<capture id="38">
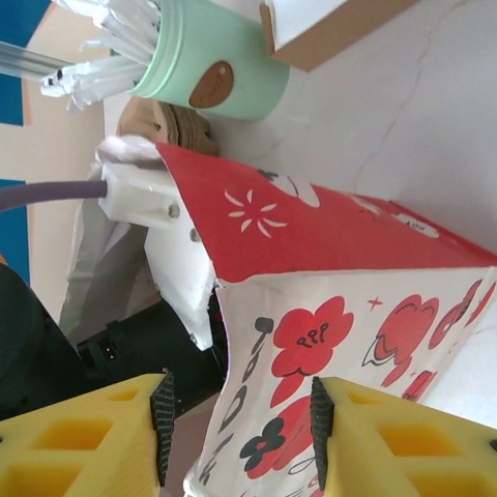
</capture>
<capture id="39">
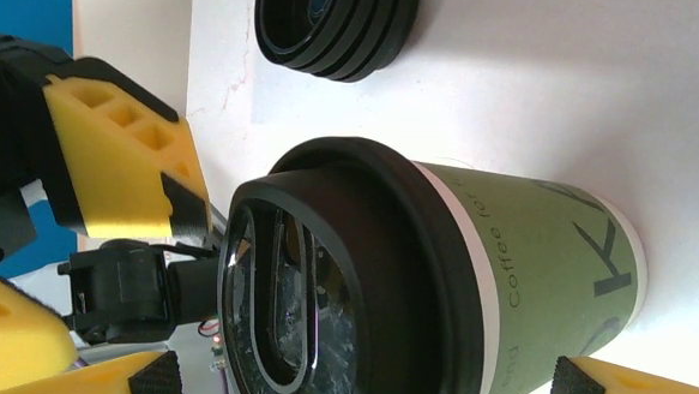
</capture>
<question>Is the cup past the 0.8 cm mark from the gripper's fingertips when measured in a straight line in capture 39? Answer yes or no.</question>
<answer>yes</answer>
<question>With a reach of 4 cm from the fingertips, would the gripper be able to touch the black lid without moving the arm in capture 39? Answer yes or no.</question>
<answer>yes</answer>
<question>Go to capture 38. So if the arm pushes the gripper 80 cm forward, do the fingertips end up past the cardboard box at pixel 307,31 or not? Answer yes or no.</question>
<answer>yes</answer>
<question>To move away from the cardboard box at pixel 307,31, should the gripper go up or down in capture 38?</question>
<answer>down</answer>
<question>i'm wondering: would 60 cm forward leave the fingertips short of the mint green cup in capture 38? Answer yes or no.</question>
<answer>no</answer>
